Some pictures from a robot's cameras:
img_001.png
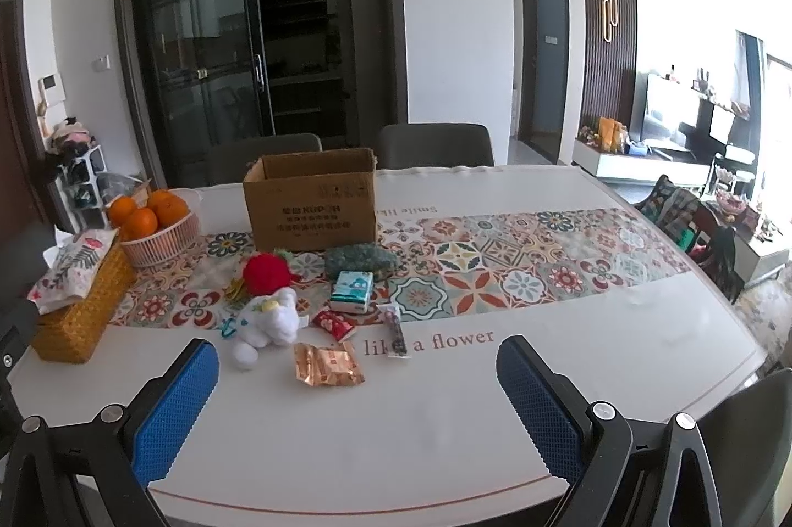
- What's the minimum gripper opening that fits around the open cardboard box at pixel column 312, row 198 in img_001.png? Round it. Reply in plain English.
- That'd be about 23cm.
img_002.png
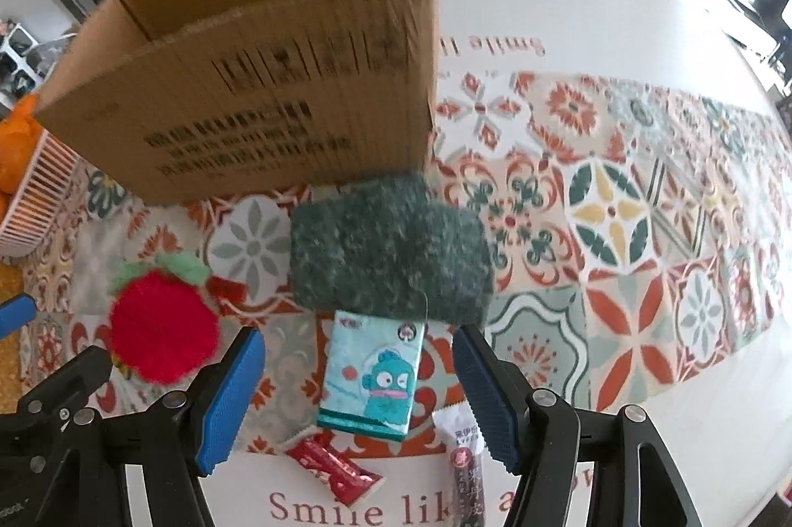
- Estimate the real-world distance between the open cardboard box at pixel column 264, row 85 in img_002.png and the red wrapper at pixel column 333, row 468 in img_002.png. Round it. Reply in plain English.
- Best guess: 21cm.
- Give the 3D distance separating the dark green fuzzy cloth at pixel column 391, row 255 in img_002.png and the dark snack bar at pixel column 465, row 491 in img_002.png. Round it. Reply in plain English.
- About 16cm.
